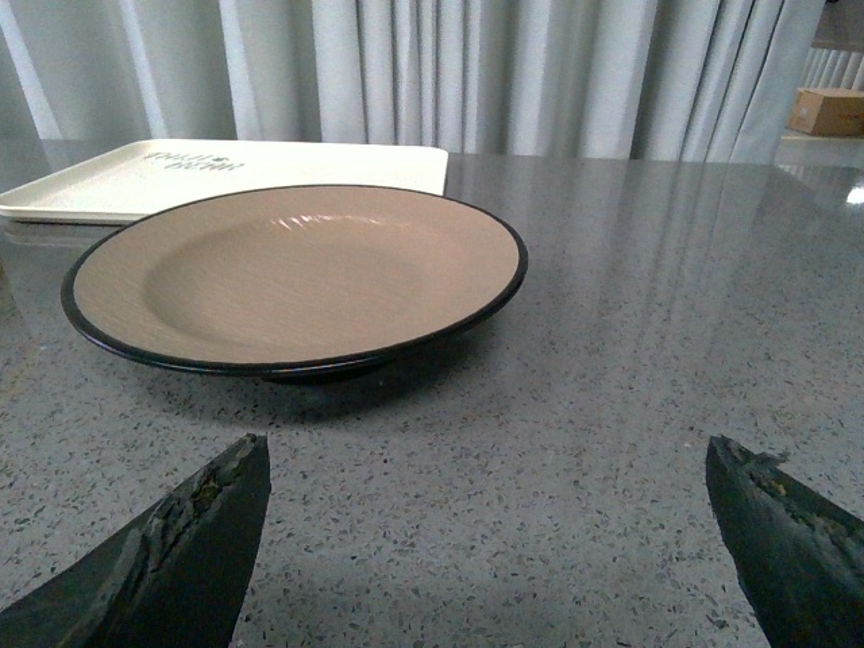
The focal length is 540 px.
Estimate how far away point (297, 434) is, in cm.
22.6
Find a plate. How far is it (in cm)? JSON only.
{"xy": [286, 282], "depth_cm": 31.0}
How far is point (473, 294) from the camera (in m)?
0.243
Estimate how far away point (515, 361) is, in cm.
27.8
